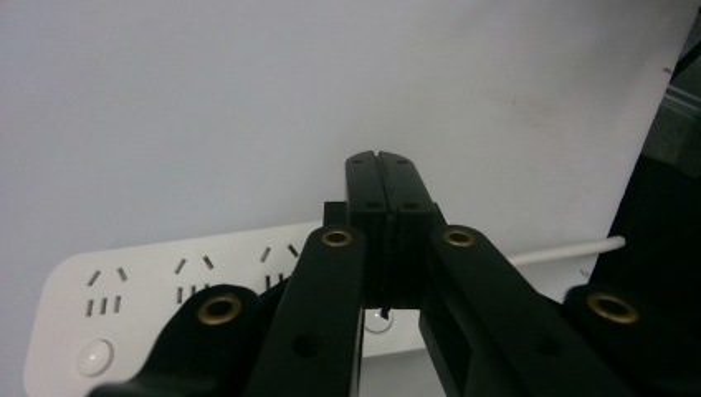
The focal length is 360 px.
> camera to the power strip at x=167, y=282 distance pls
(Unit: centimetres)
17.4cm.
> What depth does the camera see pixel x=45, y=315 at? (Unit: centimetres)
16.8cm.
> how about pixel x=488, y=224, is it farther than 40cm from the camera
No.
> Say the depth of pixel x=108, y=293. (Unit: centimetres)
17.2cm.
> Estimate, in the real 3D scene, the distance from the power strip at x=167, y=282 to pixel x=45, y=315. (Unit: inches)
2.2in.
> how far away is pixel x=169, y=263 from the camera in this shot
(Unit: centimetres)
17.8cm.
